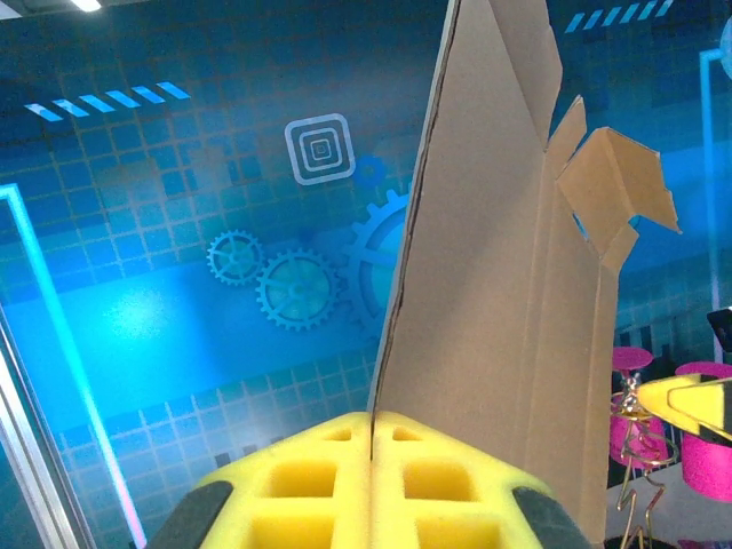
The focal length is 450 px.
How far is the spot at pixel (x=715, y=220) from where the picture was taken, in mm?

That's 783 mm.

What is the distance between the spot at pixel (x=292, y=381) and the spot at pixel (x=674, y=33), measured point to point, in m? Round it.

Close to 0.82 m.

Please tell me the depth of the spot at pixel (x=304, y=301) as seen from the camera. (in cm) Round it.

Maybe 67 cm.

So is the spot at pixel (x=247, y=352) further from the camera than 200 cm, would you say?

no

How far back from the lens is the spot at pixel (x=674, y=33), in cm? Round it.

Somewhere near 71 cm.

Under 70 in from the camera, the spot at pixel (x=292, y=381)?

yes

